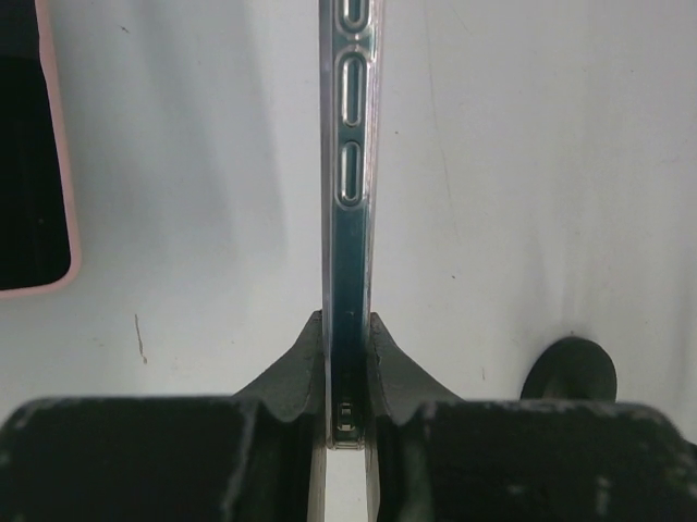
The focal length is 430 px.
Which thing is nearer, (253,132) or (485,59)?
(253,132)

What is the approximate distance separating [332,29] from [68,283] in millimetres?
169

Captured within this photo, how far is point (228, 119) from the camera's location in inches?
8.32

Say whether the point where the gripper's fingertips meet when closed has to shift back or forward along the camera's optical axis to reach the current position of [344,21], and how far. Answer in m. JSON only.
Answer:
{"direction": "back", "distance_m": 0.078}

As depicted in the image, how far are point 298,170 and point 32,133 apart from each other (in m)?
0.118

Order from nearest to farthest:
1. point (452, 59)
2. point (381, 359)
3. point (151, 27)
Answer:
point (381, 359)
point (151, 27)
point (452, 59)

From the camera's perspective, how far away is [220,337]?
0.735ft

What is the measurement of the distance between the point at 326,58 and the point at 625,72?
39.4 centimetres

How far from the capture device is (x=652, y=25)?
370mm

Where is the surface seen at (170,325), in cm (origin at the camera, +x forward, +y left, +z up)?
(21.1, 9.1, -3.1)

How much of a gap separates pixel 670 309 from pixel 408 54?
399 mm

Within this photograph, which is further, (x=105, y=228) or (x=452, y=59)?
(x=452, y=59)

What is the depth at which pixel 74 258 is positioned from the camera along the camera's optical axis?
18.1cm

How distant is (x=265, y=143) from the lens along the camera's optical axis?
222 mm

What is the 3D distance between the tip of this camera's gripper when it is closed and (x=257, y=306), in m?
0.096

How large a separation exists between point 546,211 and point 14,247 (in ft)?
1.099

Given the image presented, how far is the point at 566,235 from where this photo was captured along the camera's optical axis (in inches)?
13.82

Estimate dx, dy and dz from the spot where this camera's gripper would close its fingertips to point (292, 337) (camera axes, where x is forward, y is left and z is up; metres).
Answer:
(0.094, 0.032, -0.024)

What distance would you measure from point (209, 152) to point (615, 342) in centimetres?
40.0

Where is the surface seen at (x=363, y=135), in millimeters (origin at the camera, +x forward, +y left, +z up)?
(80, -2, 24)

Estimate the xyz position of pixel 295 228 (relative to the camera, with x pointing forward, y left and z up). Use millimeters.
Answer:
(236, 31, 20)

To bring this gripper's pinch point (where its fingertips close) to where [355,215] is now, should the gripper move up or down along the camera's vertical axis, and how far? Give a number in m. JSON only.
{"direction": "up", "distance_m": 0.028}

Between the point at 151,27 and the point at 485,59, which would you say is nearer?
the point at 151,27

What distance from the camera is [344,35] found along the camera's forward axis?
0.236 ft

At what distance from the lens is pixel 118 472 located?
0.031 meters

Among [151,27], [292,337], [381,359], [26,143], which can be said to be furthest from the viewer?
[292,337]

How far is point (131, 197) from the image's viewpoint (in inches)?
7.68
